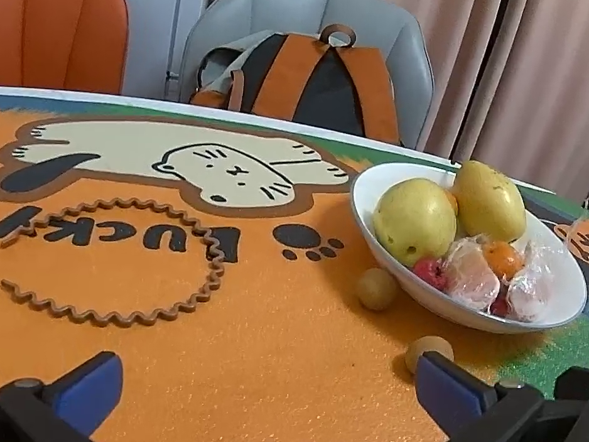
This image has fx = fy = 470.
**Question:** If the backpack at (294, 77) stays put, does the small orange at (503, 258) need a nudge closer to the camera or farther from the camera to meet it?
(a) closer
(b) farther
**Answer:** (b) farther

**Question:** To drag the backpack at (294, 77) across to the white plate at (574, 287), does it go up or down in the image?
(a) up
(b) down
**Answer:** (b) down

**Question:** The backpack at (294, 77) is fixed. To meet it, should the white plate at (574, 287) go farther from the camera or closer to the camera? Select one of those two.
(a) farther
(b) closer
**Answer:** (a) farther

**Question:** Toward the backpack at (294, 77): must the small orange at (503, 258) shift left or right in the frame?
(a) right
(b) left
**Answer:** (b) left

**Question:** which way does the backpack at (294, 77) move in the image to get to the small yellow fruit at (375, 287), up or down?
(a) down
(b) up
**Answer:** (a) down

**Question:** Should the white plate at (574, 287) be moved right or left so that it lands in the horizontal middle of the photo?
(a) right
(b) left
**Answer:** (b) left

